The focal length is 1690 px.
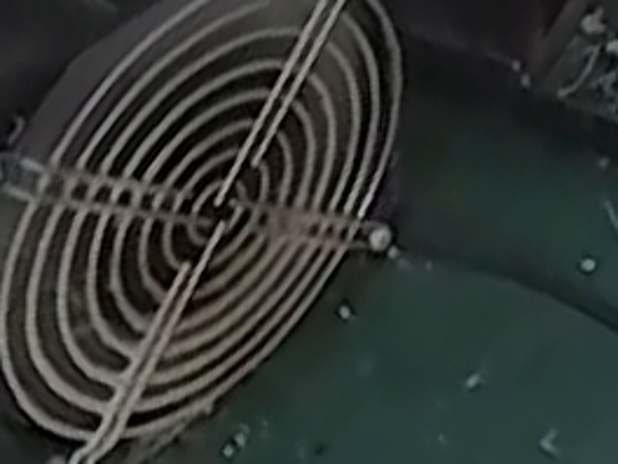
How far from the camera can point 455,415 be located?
0.466 meters

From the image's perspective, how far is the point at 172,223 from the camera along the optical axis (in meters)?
0.407

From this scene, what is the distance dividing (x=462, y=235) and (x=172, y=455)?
105 millimetres

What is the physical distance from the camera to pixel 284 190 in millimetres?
430

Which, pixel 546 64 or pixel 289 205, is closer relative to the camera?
pixel 289 205

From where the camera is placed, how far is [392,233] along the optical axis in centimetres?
48.6

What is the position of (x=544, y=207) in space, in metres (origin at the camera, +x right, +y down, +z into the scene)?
(0.070, -0.007, 0.498)

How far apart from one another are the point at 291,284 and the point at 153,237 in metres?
0.063

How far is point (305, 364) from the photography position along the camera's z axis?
0.475m

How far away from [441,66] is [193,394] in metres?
0.129

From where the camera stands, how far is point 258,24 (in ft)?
1.293

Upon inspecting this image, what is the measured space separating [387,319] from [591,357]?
59mm

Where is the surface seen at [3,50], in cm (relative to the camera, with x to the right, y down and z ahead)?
(-6.4, -3.8, 35.9)

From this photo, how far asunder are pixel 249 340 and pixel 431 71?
105mm

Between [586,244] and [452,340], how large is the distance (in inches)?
1.96

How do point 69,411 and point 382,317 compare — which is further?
point 382,317

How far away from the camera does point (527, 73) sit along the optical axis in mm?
501

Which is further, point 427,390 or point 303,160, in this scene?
point 427,390

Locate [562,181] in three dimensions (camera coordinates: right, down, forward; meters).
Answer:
(0.076, -0.015, 0.503)

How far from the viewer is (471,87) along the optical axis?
1.670 ft

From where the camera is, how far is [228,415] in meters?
0.466
